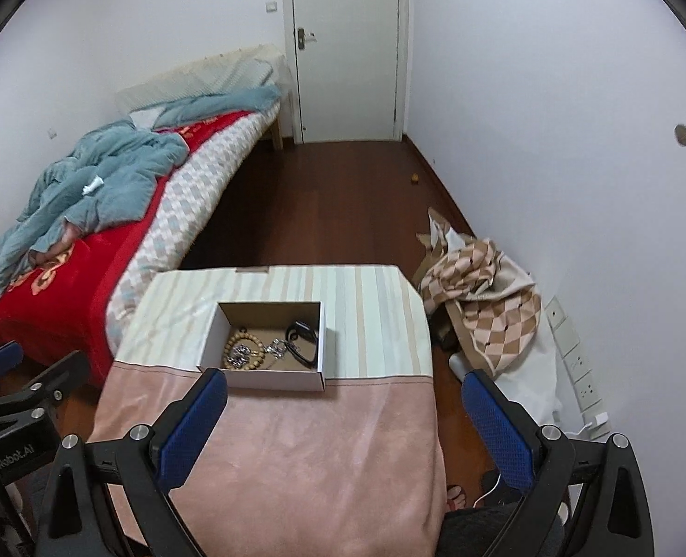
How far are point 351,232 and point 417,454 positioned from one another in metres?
1.13

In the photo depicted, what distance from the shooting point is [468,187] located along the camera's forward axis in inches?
48.86

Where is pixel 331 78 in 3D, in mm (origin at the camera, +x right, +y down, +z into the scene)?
(-88, -1558, 1830)

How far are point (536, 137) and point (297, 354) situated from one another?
912 mm

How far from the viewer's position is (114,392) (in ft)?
1.20

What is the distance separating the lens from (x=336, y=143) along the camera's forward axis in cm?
222.4

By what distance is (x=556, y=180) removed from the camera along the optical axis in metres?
0.62

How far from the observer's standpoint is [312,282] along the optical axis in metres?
0.55

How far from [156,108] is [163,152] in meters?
1.45

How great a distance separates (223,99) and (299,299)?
1.75 metres

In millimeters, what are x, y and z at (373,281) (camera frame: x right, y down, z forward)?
(58, 5, 542)

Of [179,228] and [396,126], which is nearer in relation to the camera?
[179,228]

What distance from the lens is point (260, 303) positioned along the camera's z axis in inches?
16.85

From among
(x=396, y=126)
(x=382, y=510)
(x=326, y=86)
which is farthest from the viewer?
(x=396, y=126)

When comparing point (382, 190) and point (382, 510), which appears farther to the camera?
point (382, 190)

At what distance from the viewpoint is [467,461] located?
2.119ft

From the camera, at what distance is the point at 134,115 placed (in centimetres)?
156.2

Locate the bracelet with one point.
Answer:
(244,353)
